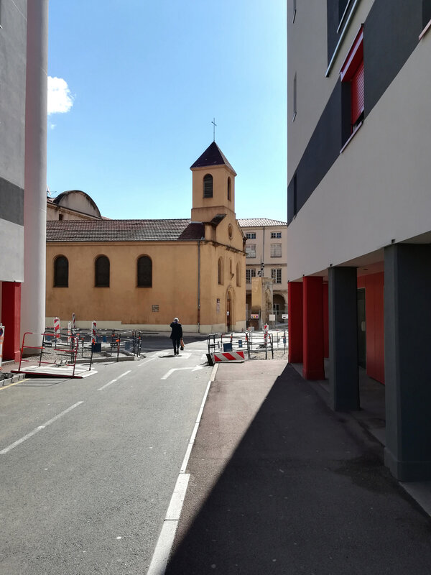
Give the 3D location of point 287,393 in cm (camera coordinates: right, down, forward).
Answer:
(192, 281, 1181)

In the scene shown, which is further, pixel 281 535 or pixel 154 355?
pixel 154 355

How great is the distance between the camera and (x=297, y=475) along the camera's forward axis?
6.16 m

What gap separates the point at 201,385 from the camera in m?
13.2

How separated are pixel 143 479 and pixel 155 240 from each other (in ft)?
104

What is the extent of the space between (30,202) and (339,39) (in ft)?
49.6

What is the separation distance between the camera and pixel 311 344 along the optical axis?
44.5ft

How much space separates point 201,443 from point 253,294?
35327mm

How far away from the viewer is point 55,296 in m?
37.7

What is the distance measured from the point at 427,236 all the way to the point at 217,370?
11.9 meters

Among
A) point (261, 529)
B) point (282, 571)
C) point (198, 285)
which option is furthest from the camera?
point (198, 285)

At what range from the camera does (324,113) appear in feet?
34.0

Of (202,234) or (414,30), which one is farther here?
(202,234)

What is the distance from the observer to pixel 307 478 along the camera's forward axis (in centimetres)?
606

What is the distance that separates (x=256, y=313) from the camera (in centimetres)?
4169

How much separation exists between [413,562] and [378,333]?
9754 millimetres

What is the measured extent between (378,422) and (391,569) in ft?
16.5

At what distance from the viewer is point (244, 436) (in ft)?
26.2

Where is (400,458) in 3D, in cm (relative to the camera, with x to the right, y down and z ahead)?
(242, 223, 582)

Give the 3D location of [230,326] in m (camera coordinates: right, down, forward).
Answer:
(1.42, 3.59, 40.84)

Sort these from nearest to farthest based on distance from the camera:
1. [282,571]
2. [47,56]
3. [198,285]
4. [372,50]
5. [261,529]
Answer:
[282,571], [261,529], [372,50], [47,56], [198,285]

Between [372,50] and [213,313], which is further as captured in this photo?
[213,313]

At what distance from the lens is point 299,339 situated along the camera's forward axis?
1725cm
